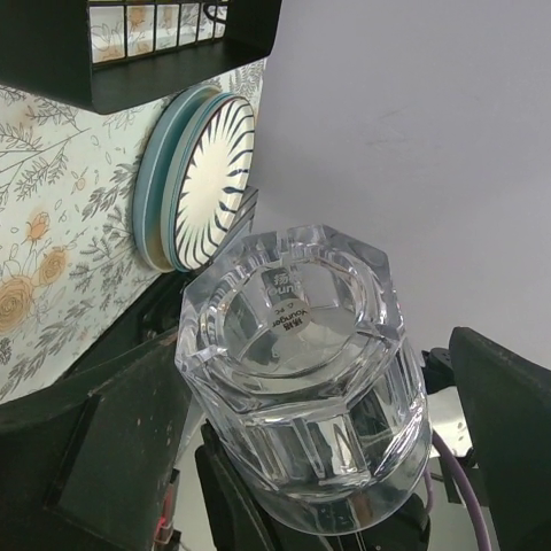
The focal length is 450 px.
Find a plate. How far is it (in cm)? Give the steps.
Pixel: (211, 161)
Endpoints: (179, 269), (231, 95)
Apparent size = sqrt((231 - 179)**2 + (269 - 95)**2) = 182 px
Real size ~ 19.1 cm
Distance = focal length * real size / apparent size = 450 * 19.1 / 182 = 47.2 cm
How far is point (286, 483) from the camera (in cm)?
14.4
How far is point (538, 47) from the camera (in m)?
0.62
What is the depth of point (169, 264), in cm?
49.0
